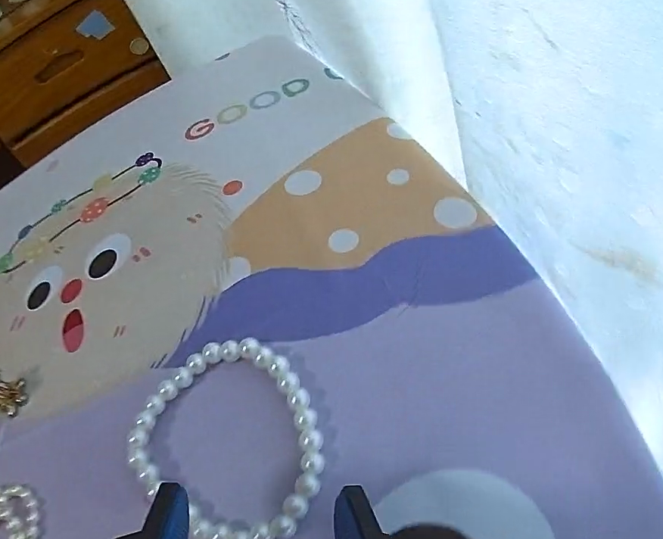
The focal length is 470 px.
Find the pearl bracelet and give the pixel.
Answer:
(229, 440)

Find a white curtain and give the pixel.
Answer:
(616, 131)

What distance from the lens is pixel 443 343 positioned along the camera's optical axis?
6.09 inches

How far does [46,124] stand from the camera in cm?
68.9

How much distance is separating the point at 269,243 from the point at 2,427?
154mm

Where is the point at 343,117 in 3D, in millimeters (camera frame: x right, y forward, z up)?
(9, 247, 84)

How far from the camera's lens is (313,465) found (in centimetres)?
13.5

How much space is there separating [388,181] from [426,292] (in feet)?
0.21

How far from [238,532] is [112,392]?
8.2cm

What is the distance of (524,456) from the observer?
12.6cm

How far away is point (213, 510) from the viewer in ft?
0.43

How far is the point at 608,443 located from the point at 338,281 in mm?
114

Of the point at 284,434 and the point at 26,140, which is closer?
the point at 284,434

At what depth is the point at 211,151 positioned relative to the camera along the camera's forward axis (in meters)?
0.25

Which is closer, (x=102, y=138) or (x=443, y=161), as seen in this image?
(x=443, y=161)

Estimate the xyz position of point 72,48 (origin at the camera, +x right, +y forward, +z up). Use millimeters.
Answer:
(-390, 616, 393)

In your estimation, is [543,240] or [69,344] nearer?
[543,240]

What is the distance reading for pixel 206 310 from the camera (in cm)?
18.4

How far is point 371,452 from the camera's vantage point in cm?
13.6
